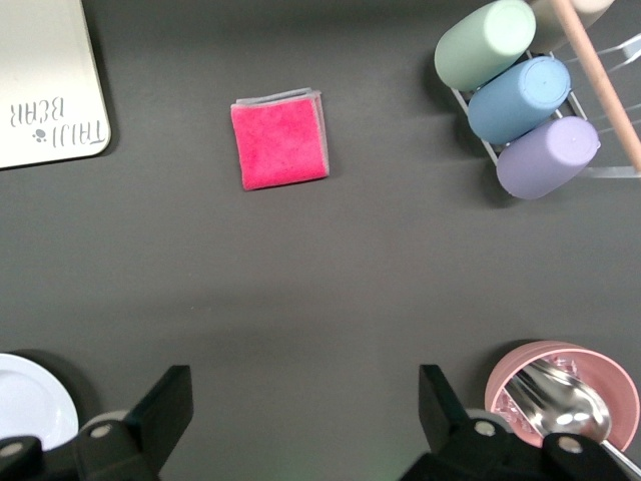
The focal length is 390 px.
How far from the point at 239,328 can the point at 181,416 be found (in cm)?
45.4

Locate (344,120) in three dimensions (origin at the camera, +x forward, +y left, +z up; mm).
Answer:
(529, -28, 166)

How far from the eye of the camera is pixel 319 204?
550mm

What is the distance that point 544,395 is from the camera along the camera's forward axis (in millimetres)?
529

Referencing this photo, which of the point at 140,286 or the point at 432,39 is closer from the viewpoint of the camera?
the point at 432,39

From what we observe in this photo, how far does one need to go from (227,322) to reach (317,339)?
138 mm

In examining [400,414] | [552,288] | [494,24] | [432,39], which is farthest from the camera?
[400,414]

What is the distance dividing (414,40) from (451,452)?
1.738ft

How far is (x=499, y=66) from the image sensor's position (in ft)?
1.274

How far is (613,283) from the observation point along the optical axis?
1.815 feet

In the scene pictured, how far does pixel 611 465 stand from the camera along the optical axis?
8.9 centimetres

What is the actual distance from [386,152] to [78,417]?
638 mm

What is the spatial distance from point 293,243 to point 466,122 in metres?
0.290

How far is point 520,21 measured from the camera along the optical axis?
358 mm

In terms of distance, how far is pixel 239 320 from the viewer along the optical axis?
584 mm

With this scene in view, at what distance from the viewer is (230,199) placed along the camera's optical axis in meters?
0.553

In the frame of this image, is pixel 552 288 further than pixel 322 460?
No

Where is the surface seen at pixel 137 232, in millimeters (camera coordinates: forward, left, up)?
(567, 273, 13)

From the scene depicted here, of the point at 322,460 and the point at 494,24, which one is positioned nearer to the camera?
the point at 494,24

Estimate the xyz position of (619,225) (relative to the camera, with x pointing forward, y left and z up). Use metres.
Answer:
(0.542, -0.418, 0.023)

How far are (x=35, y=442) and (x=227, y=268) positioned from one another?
0.473m

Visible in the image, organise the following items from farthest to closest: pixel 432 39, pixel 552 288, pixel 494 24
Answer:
pixel 552 288, pixel 432 39, pixel 494 24

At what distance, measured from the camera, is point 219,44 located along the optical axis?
1.701 feet
